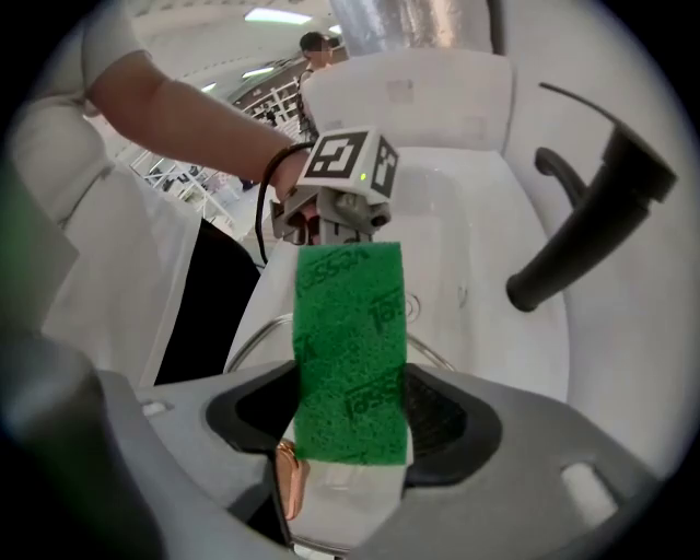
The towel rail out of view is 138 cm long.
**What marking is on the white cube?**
Black-and-white square fiducial pattern

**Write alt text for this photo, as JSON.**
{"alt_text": "A gripper holds a scouring sponge over a white sink while a person's arm reaches in from the left."}

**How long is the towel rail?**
The towel rail is 138 cm long.

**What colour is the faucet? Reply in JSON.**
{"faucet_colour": "black"}

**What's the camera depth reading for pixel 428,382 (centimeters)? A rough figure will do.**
7 cm

